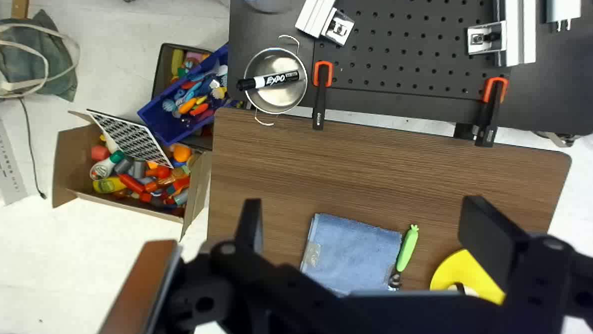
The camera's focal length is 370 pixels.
Depth estimate for the black bench @ column 404, row 105, please.
Answer:
I'd estimate 0.633 metres.
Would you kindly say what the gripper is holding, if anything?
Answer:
The gripper does not appear to be holding anything, as its jaws are open.
What's nearer the camera in this picture, the point at column 478, row 36 or the point at column 343, row 172?
Answer:
The point at column 478, row 36.
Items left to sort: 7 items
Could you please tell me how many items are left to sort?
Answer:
There are 7 items left to sort.
Let me know the depth of the point at column 402, row 169.
Answer:
Approximately 0.672 metres.
What is the distance between the camera and the point at column 390, row 33?
Answer:
The camera is 0.602 metres from the point at column 390, row 33.
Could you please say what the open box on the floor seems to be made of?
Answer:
The open box seems to be made of brown cardboard.
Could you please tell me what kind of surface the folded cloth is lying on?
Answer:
The cloth is lying on a brown, wood-grain tabletop.
